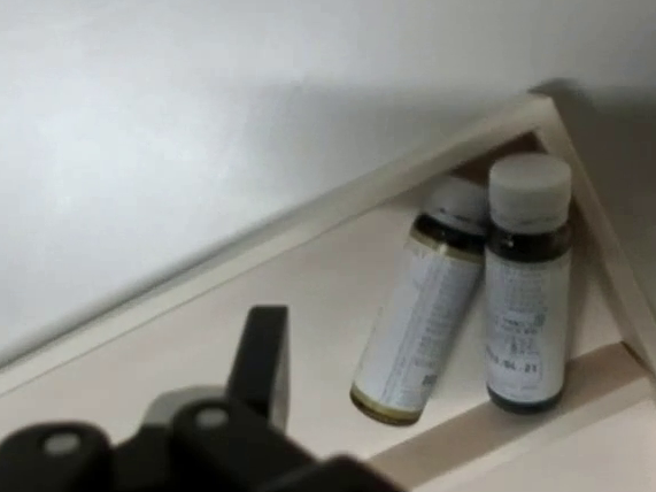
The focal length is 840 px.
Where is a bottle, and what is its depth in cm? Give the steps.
Location: (416, 330)
Edge pixels: (381, 421), (472, 183)
Size in the image = √((472 - 381)² + (421 - 183)²) = 255 px
Real size ≈ 7.9 cm
Depth = focal length · real size / size in the image = 840 · 7.9 / 255 = 26.0 cm
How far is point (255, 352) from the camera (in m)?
0.136
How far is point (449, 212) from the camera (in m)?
0.244
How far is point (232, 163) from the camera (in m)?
0.258
